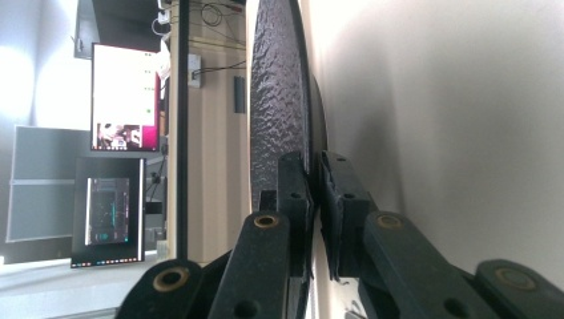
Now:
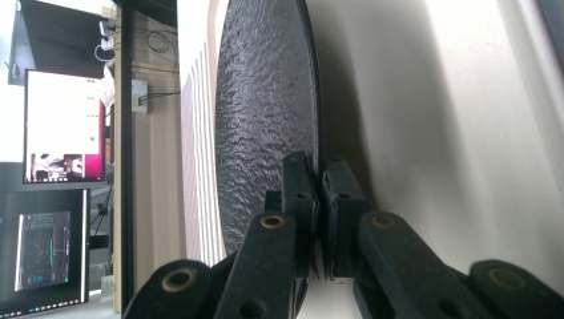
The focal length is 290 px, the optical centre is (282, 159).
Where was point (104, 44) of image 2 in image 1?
[161, 18]
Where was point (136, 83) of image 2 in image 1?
[190, 57]
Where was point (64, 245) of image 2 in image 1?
[124, 208]
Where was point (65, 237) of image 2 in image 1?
[125, 201]
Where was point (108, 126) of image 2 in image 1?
[162, 99]
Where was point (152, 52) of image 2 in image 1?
[205, 26]
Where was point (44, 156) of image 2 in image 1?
[107, 125]
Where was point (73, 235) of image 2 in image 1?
[132, 200]
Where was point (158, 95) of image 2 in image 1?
[211, 69]
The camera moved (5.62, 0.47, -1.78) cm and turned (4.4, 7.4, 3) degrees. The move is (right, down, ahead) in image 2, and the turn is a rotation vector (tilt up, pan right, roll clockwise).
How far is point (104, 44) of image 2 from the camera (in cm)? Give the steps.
In image 1: (161, 18)
Lens distortion: small
Without the rotation = (161, 18) rotated by (-4.4, -7.4, -3) degrees = (112, 44)
Disparity in x = 112 − 104 = 8 px, too small to triangulate
Depth ≈ 160.6 cm
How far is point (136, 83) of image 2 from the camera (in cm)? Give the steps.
In image 1: (190, 57)
Lens distortion: small
Without the rotation = (190, 57) rotated by (-4.4, -7.4, -3) degrees = (145, 83)
Disparity in x = 145 − 136 = 9 px, too small to triangulate
Depth ≈ 148.9 cm
